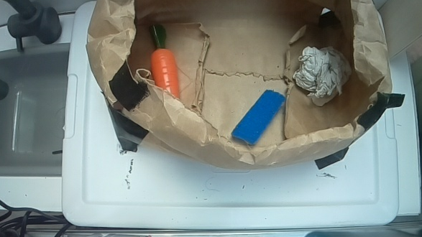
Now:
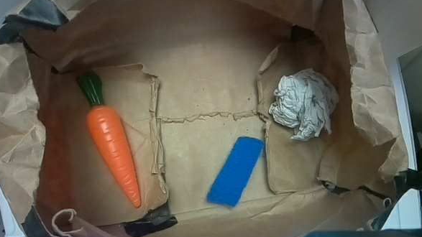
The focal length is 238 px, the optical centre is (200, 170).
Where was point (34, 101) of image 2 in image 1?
[131, 13]
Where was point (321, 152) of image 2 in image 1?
[332, 116]
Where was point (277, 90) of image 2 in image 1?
[301, 56]
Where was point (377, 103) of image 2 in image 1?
[372, 51]
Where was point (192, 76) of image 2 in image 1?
[235, 42]
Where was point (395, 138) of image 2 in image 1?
[383, 76]
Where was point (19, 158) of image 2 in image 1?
[116, 42]
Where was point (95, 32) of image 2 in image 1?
out of view
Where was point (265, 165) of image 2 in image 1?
[284, 117]
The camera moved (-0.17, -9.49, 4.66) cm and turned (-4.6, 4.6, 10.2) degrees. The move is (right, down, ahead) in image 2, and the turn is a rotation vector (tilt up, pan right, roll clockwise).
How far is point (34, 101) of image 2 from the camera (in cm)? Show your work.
In image 1: (131, 13)
Lens distortion: too large to triangulate
Depth ≈ 12.9 cm
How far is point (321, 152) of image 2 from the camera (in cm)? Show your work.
In image 1: (332, 116)
Lens distortion: small
With the camera's turn undone = (332, 116) rotated by (4.6, -4.6, -10.2) degrees = (298, 77)
Disparity in y = 77 - 152 = -75 px
Pixels from centre = 77 - 170 = -93 px
Depth = (focal length * move down - pixels from centre * move ahead) / disparity = (238 * (-9.49) - (-93) * 4.66) / (-75) = (-2258.62 - (-433.38)) / (-75) = -1825.24 / (-75) = 24.3 cm
